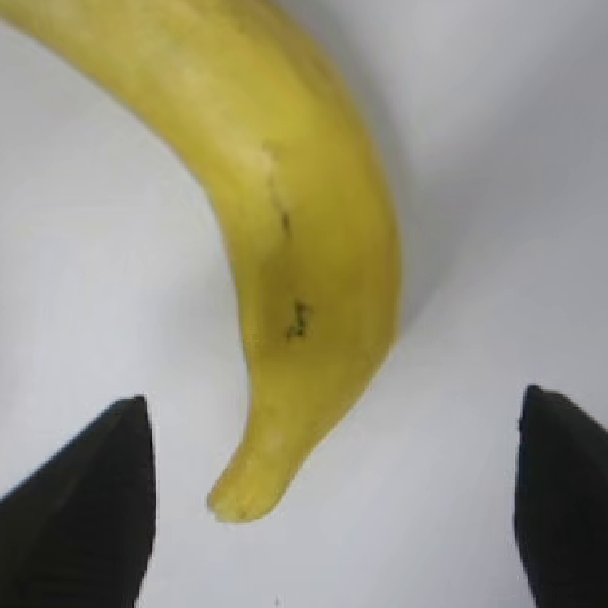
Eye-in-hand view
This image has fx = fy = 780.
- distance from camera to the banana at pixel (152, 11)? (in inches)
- 5in.
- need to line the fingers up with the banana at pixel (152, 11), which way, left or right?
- Left.
